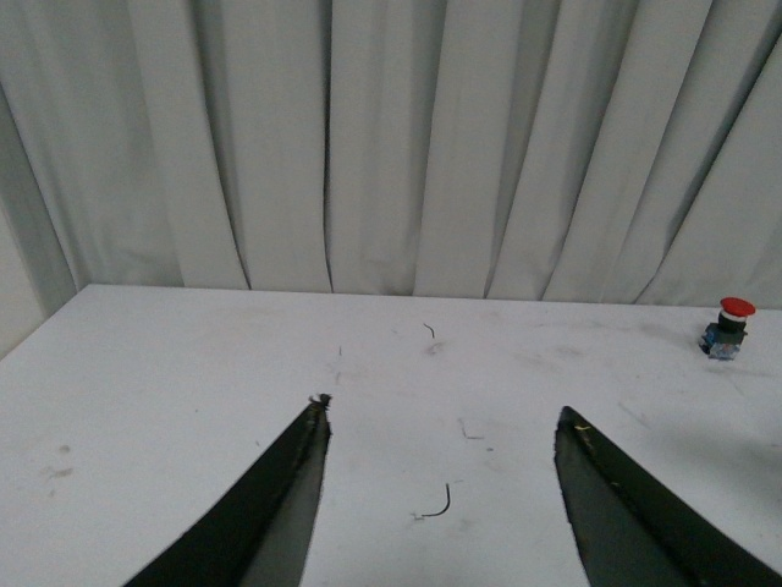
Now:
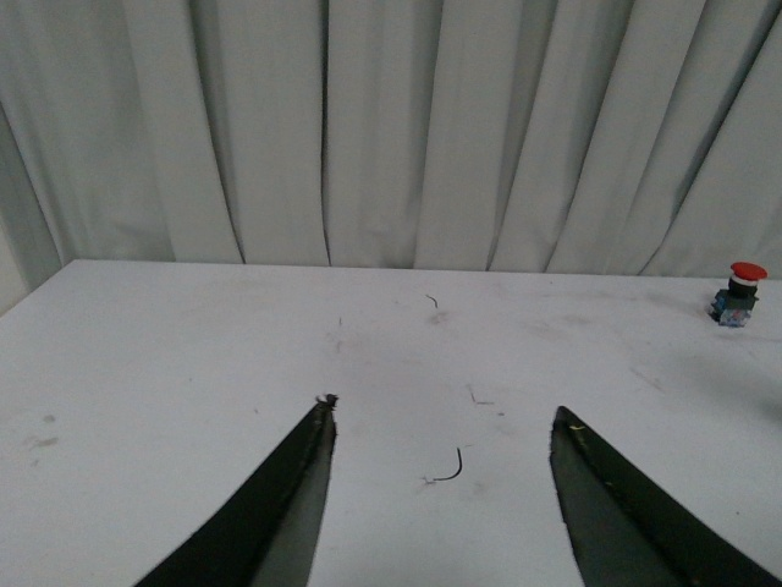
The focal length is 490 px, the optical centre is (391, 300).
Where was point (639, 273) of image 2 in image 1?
[634, 302]
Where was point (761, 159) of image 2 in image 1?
[752, 197]
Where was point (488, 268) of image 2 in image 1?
[485, 296]
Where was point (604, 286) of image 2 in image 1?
[598, 315]
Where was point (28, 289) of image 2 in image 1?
[45, 315]
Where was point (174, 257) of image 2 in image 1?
[182, 282]
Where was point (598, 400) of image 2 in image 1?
hidden
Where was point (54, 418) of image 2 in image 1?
[69, 449]
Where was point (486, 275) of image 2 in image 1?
[484, 303]
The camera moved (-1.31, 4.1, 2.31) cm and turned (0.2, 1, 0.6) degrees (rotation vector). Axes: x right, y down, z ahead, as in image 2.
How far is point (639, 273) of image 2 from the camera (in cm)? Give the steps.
In image 1: (634, 302)
Lens distortion: small
With the camera's turn undone = (634, 302) rotated by (-0.2, -1, -0.6) degrees = (623, 301)
Disparity in y = 301 − 273 = 28 px
Pixels from centre = 301 − 300 = 1 px
Depth = (focal length × move down − pixels from centre × move ahead) ÷ disparity = (490 × 4.1 − 1 × 2.31) ÷ 28 = (2009 − 2.31) ÷ 28 = 2006.69 ÷ 28 = 71.7 cm
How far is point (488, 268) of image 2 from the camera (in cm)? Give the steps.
In image 1: (485, 296)
Lens distortion: small
With the camera's turn undone = (485, 296) rotated by (-0.2, -1, -0.6) degrees = (476, 297)
Disparity in y = 297 − 268 = 29 px
Pixels from centre = 297 − 300 = -3 px
Depth = (focal length × move down − pixels from centre × move ahead) ÷ disparity = (490 × 4.1 − (-3) × 2.31) ÷ 29 = (2009 − (-6.93)) ÷ 29 = 2015.93 ÷ 29 = 69.5 cm
